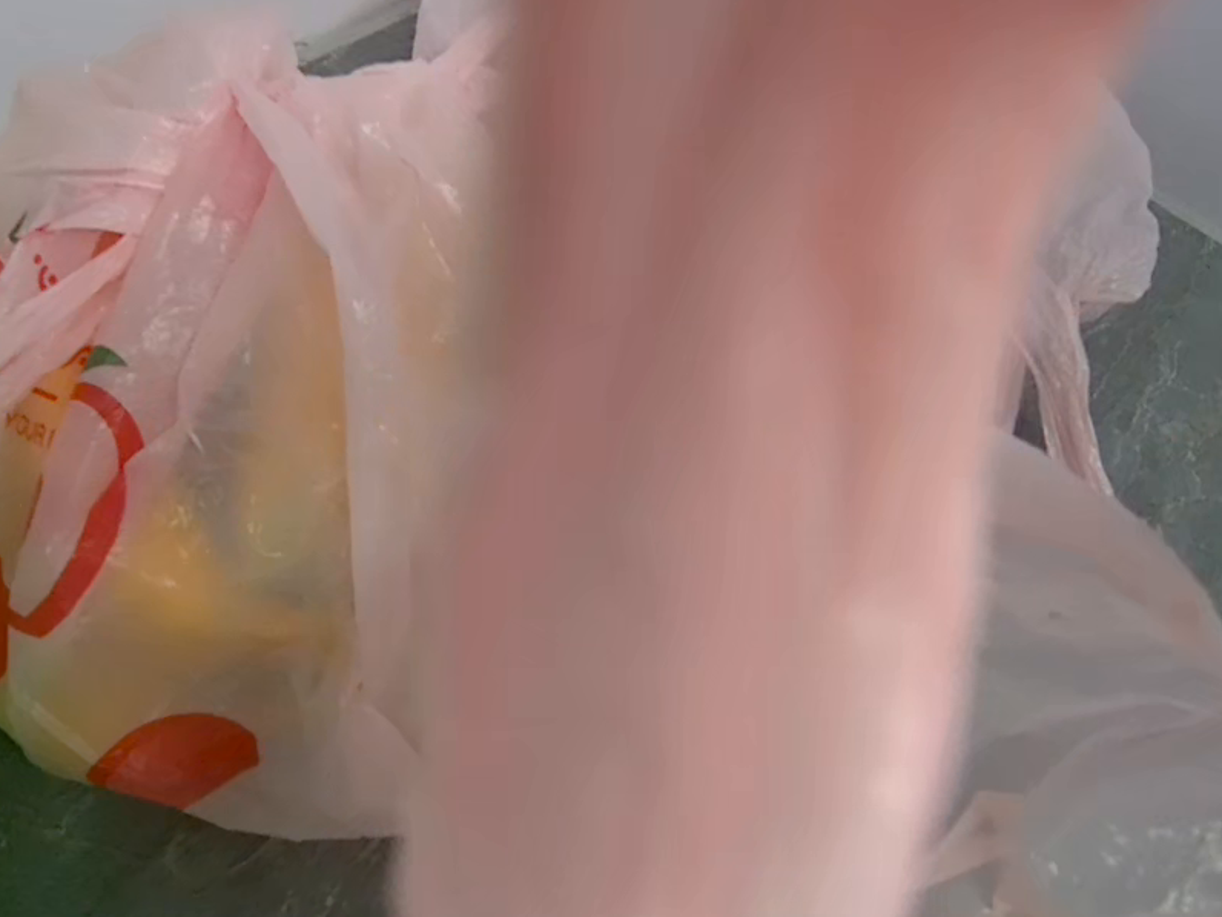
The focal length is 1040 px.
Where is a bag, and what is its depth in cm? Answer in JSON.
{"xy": [195, 260], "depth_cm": 29.6}
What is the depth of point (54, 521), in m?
0.283
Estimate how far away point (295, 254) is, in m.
0.290
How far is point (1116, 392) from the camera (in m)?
0.466
